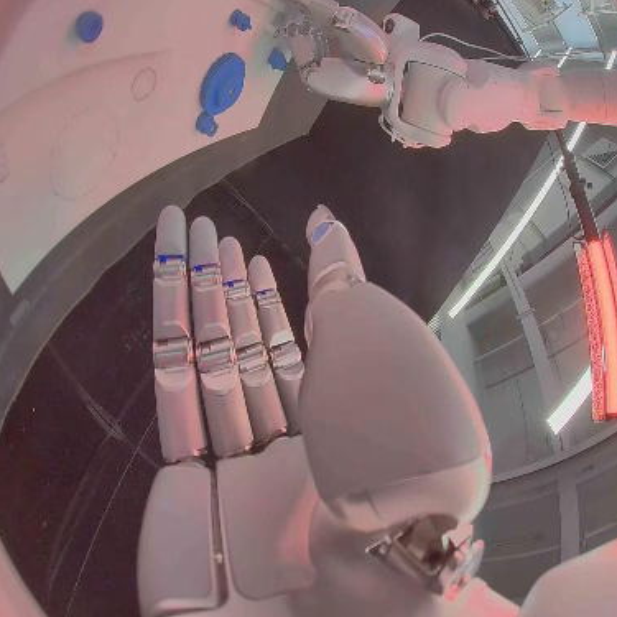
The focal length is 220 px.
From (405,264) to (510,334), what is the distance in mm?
1990

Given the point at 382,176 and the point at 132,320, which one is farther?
the point at 382,176

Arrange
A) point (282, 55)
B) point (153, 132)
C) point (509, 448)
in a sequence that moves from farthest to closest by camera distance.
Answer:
1. point (509, 448)
2. point (282, 55)
3. point (153, 132)

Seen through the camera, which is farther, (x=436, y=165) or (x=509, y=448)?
(x=509, y=448)

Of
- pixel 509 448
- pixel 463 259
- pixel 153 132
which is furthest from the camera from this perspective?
pixel 509 448

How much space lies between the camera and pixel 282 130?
1.544 feet

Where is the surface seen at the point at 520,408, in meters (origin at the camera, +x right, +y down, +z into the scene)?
(2.048, 0.824, 1.455)

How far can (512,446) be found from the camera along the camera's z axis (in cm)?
135.0

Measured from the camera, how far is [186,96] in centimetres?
16.0

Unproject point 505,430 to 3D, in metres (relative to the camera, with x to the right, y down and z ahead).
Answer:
(1.891, 0.986, 1.493)

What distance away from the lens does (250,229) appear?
78.7cm

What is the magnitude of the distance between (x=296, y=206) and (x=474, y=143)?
92.7 centimetres

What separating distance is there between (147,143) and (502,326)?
3.029 metres

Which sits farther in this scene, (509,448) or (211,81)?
(509,448)

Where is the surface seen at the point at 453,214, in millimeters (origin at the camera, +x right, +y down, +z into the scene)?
(748, -392, 955)

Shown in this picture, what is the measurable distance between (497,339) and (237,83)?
2.916m

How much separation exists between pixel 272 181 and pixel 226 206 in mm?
214

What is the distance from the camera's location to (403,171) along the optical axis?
866mm

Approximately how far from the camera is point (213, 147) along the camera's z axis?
0.903ft

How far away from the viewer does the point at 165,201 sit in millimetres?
254

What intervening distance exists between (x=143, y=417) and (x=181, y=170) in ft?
1.958

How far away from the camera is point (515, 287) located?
1.727 m

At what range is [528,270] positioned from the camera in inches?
69.18
